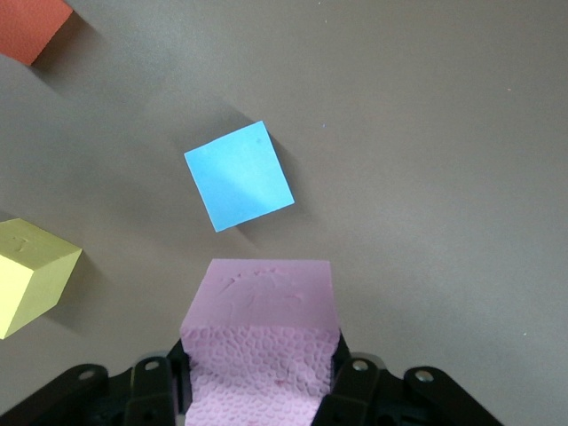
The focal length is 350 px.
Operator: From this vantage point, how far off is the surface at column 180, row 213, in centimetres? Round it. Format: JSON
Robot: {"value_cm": 30}
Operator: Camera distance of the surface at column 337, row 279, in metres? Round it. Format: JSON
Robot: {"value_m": 0.31}
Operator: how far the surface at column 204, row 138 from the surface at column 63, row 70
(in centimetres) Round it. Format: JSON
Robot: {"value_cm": 13}
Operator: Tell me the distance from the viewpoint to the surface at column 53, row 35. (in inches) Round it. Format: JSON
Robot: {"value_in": 11}
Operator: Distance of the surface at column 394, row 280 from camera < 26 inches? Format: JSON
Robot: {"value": true}
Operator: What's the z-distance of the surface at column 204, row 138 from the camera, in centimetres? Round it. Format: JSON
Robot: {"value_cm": 29}
